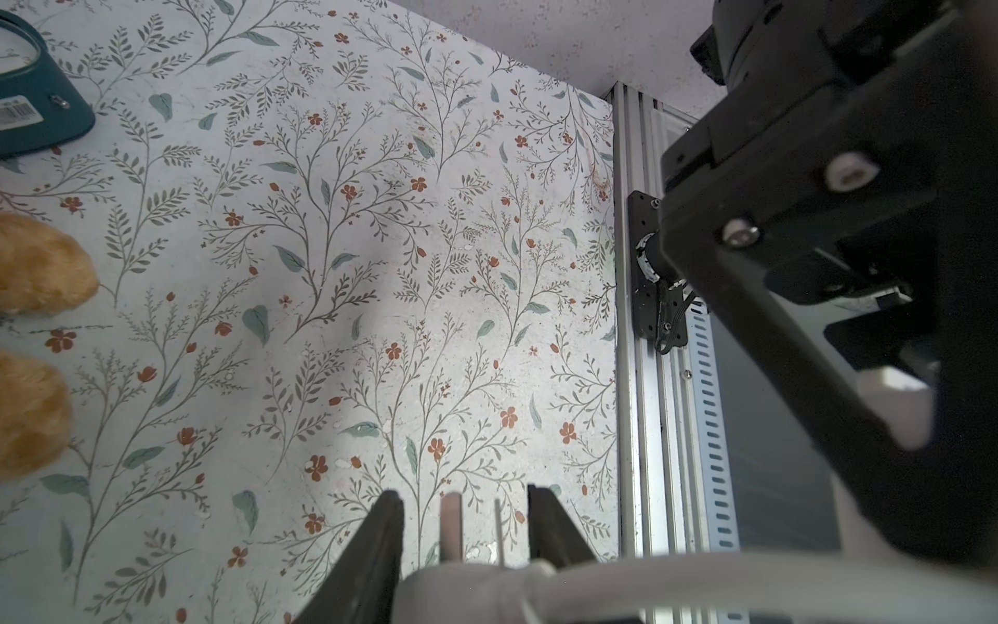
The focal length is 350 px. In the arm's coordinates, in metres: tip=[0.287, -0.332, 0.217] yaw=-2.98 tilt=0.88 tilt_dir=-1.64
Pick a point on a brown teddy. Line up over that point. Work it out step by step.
Brown teddy: pixel (67, 276)
Where the gripper would land: (406, 475)
Error right in the image: about -0.240 m
Error up in the image: about 0.121 m
Image right, in the arm's axes = (cos(yaw), sin(yaw)) = (cos(-2.98), sin(-2.98)) = (-0.987, -0.161)
Image up, in the arm's axes = (-sin(yaw), cos(yaw)) = (0.161, -0.987)
Move = error right * image right + error up * image up = -0.240 * (-0.987, -0.161) + 0.121 * (0.161, -0.987) = (0.256, -0.081) m
Target = tip + move = (0.287, -0.332) + (0.256, -0.081) = (0.543, -0.413) m
Length of the move = sqrt(0.256^2 + (-0.081)^2) = 0.269 m
Lined up before moving (within 0.02 m)? 0.269 >= 0.02, so no
